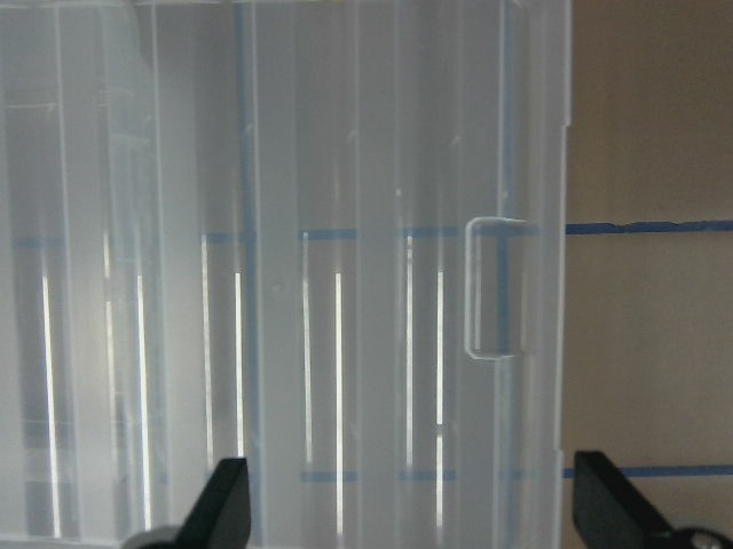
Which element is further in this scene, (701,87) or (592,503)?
(701,87)

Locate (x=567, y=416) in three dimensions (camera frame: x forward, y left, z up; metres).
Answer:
(0.522, -0.195, -0.140)

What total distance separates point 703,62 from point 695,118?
0.051 metres

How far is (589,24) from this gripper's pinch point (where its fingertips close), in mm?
476

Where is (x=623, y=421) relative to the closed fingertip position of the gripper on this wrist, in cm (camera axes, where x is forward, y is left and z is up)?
(36.1, -23.8, -8.7)

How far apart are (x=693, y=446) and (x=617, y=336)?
13.6cm

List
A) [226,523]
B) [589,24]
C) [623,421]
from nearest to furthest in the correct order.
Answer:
[226,523] → [589,24] → [623,421]

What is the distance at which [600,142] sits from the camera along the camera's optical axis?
0.497 m

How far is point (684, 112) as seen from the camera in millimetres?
492

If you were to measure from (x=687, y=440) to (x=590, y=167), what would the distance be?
0.286m

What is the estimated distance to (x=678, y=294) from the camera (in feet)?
1.668

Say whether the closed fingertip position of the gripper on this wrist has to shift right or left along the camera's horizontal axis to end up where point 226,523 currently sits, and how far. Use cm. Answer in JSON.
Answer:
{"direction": "left", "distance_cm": 4.4}

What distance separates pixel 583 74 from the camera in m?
0.492

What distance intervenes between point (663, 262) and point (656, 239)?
23 millimetres

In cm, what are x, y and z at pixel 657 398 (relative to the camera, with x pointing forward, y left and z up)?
(51.8, -28.2, -12.1)

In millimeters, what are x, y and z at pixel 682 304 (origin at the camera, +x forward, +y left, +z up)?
(509, -300, -29)

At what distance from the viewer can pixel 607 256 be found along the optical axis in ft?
1.662

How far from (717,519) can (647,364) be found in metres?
0.178

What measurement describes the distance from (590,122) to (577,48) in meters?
0.069

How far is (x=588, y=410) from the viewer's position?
1.709ft

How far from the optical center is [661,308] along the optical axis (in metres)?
0.510

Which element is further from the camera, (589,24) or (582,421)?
(582,421)

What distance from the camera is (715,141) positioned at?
1.620ft

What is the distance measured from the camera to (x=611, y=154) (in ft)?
1.633

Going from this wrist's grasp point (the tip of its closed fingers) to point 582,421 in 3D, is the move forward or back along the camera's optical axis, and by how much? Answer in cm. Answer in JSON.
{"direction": "forward", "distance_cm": 36.2}

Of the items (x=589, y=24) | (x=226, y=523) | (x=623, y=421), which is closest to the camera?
(x=226, y=523)

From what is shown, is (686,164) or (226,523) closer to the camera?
(226,523)
